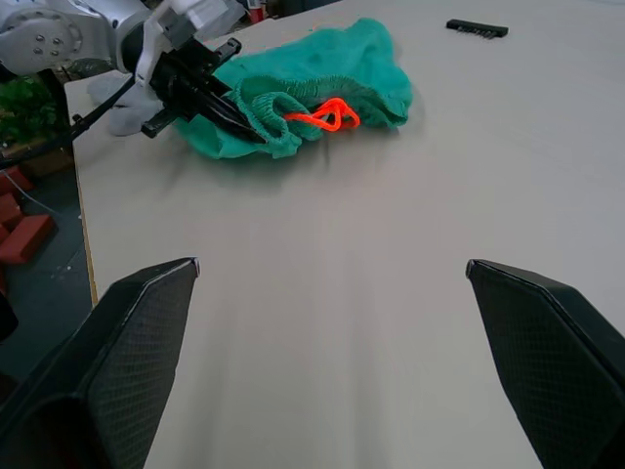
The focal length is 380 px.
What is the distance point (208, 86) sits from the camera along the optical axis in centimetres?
32.3

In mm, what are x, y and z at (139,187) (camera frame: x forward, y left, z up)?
(376, 168, 44)

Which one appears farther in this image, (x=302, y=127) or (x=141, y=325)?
(x=302, y=127)

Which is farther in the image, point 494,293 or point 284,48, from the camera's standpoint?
point 284,48

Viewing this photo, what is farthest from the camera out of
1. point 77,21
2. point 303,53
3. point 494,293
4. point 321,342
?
point 303,53

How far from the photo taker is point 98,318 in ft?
0.21

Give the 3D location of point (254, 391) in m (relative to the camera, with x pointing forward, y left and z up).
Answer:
(0.210, 0.030, -0.088)

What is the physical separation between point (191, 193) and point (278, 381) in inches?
8.13

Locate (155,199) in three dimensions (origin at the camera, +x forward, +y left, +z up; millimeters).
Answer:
(357, 144, 30)

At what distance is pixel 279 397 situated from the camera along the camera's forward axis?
0.673 ft

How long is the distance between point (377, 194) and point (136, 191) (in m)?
0.23

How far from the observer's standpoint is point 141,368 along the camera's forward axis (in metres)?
0.07

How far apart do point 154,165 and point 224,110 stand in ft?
0.41

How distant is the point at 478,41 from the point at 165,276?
0.57m

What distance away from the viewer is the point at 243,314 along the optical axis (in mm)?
248

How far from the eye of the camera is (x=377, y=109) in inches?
13.96

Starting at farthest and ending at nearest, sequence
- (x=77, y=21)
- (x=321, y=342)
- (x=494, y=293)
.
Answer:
(x=77, y=21)
(x=321, y=342)
(x=494, y=293)

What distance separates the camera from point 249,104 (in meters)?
0.33

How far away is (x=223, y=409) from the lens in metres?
0.20

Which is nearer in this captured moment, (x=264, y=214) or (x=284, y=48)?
(x=264, y=214)

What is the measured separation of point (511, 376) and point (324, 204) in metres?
0.24

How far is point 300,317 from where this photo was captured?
238 mm

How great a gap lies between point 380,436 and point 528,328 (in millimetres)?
135
